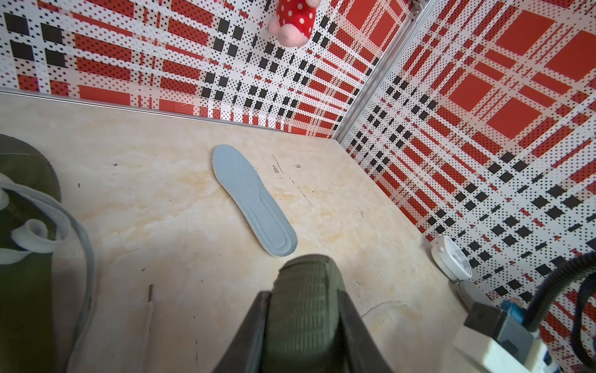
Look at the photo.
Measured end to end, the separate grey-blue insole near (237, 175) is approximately 23.1 centimeters.
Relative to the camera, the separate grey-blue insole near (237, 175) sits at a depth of 37.4 centimeters.
